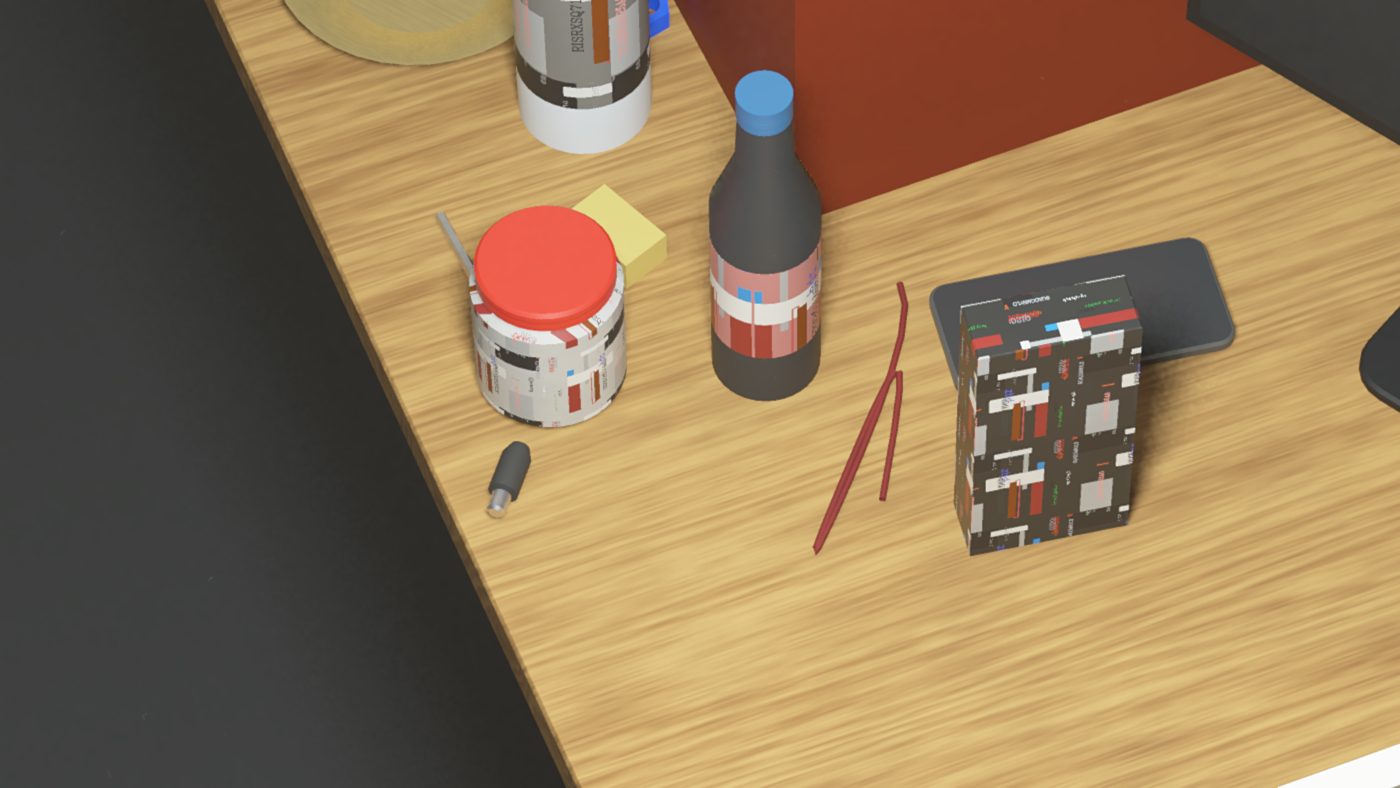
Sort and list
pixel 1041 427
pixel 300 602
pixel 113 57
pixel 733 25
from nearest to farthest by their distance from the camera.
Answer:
pixel 1041 427 < pixel 733 25 < pixel 300 602 < pixel 113 57

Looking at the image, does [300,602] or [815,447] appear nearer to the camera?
[815,447]

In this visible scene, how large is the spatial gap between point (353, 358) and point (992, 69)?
0.929 metres

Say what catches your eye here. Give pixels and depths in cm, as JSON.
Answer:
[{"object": "bottle", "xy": [765, 251], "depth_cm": 311.0}, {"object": "block", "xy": [626, 233], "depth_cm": 326.2}]

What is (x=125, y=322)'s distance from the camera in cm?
409.7

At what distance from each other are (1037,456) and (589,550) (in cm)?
25.2

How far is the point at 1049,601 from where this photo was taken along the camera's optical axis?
3139 mm

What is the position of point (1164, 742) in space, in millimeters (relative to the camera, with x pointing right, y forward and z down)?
(243, 3086, 183)

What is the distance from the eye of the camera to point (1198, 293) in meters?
3.248

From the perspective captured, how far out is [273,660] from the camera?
12.895 feet

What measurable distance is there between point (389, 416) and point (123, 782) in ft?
1.110

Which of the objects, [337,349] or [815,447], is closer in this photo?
[815,447]

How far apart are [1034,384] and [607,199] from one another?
341 millimetres

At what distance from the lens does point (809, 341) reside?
3194 mm

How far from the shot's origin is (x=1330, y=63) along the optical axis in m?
3.176

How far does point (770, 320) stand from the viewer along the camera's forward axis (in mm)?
3159

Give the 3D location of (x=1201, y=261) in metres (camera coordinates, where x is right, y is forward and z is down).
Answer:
(0.278, 3.261, -0.073)

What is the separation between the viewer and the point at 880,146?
128.58 inches
